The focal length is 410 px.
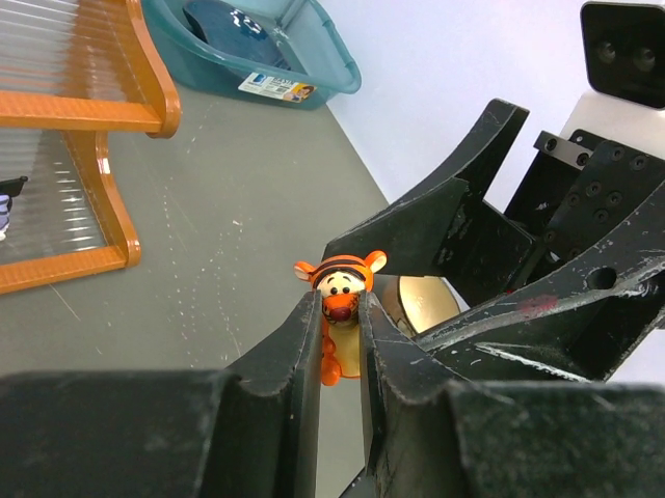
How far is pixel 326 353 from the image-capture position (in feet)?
0.492

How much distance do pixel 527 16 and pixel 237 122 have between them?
448 mm

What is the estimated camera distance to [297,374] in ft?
0.250

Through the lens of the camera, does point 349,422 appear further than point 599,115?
Yes

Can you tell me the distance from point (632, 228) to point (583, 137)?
70 millimetres

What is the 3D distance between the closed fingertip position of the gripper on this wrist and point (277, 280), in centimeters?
34.2

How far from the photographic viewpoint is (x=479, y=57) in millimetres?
635

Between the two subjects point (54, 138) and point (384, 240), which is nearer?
point (384, 240)

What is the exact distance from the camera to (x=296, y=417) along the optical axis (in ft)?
0.215

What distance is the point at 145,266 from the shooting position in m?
0.387

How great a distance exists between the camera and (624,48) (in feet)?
0.519

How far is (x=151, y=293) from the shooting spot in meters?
0.379

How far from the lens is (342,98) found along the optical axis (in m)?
0.772

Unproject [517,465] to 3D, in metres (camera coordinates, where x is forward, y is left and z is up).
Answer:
(0.029, -0.013, -0.016)

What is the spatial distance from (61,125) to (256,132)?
0.368 metres

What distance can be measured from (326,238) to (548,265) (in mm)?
408

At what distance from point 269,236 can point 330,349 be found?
373 millimetres

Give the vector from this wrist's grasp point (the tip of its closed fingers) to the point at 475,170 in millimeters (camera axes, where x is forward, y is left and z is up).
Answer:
(49, -66, 58)

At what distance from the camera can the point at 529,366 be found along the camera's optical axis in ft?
0.486

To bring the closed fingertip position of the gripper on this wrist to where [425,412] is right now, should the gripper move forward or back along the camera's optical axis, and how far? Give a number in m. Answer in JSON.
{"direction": "back", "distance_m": 0.108}

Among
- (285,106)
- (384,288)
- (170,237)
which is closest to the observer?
(170,237)

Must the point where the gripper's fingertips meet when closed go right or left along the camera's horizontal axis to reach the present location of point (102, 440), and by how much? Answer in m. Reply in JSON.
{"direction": "left", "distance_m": 0.019}

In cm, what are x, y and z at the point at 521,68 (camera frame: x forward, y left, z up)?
(60.6, -27.6, 27.3)

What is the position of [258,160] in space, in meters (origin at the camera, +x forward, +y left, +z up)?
(0.560, 0.110, 0.123)

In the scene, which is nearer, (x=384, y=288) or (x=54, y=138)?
(x=54, y=138)

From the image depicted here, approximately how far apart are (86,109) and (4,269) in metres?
0.145

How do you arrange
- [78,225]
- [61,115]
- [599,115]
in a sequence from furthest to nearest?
1. [78,225]
2. [61,115]
3. [599,115]
